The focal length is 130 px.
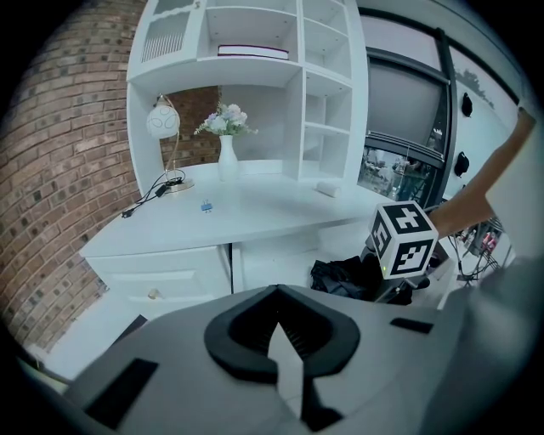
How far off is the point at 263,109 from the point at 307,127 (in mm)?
572

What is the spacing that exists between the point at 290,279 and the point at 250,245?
119 mm

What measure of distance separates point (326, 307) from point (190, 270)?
0.243m

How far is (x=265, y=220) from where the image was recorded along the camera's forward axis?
0.253m

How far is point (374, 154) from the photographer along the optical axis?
91.4 cm

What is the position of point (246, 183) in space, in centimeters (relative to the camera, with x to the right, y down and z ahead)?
(-11.5, -15.1, 51.7)

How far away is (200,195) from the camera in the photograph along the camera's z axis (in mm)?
389

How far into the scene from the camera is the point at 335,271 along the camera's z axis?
8.38 inches

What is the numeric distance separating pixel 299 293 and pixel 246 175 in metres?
0.660

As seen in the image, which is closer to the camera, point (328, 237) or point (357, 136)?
point (328, 237)

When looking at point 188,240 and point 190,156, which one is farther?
point 190,156

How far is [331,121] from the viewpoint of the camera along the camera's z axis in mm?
584

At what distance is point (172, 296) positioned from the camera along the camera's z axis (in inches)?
8.90

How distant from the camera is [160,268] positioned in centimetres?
18.9

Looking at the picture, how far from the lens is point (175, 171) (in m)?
0.570

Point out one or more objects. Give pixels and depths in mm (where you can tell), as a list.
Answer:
- umbrella (340, 276): 203 mm
- lamp (161, 124)

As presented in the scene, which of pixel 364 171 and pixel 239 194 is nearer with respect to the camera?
pixel 239 194

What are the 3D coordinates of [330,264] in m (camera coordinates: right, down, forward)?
(0.108, 0.088, 0.230)
